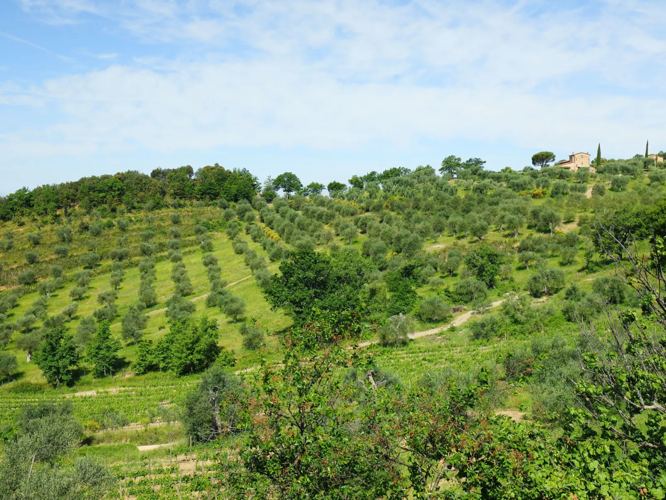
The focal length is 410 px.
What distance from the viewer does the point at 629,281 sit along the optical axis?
28.9ft

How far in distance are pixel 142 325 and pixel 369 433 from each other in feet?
200

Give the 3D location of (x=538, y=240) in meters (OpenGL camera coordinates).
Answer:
(35.88, 1.74, -70.94)

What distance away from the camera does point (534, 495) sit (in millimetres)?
7309

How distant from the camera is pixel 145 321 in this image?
64188 millimetres

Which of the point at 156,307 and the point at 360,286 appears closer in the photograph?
the point at 360,286

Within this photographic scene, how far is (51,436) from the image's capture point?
2708 centimetres

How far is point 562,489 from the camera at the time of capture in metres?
7.13

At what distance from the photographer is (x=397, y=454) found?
10.4 meters

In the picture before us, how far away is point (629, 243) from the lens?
8883 mm

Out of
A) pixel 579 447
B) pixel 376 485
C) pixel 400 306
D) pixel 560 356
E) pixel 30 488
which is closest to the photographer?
pixel 579 447

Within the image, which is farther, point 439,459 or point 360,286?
point 360,286

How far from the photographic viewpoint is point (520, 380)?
10492 mm

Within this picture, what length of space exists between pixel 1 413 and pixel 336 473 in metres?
46.0

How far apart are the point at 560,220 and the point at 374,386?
79.8 m

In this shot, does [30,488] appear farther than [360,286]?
No

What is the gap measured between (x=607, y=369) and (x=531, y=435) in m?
2.38

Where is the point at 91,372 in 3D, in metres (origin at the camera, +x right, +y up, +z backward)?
(-31.66, -16.01, -53.16)

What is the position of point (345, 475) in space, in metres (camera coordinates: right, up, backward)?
(0.29, -5.33, -9.60)

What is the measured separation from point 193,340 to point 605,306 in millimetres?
46662

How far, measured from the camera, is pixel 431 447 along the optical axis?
393 inches

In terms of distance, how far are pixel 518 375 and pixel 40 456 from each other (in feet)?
94.6

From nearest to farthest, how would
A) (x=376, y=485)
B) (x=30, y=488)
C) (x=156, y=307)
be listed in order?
(x=376, y=485) → (x=30, y=488) → (x=156, y=307)
